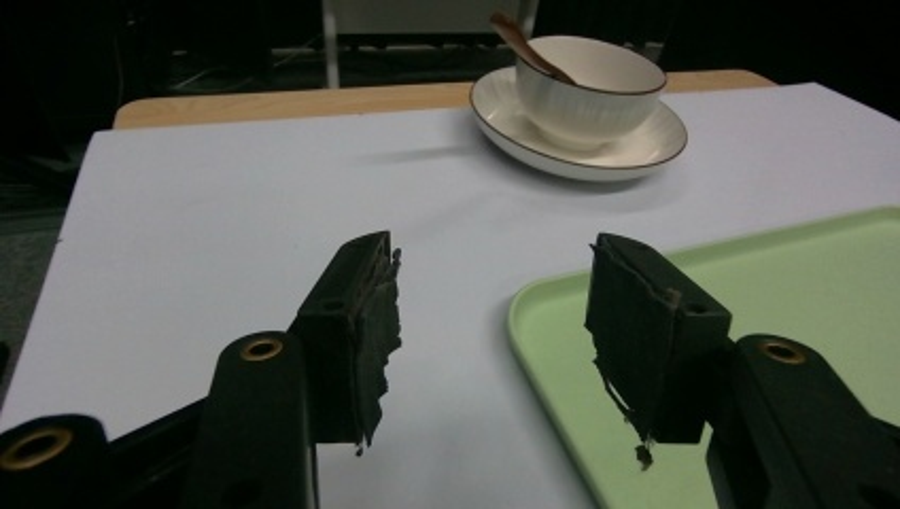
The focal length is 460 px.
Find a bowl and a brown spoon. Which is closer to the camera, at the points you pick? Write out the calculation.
Bowl: pixel (586, 113), depth ≈ 33.1 cm
Brown spoon: pixel (504, 24), depth ≈ 26.6 cm
Comparison: 26.6 < 33.1
Answer: brown spoon
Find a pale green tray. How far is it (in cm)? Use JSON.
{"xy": [805, 281], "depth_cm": 30.0}
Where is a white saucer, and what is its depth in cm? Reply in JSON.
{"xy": [642, 149], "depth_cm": 38.3}
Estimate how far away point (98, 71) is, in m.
1.16
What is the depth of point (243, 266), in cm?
26.2
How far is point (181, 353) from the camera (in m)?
0.22
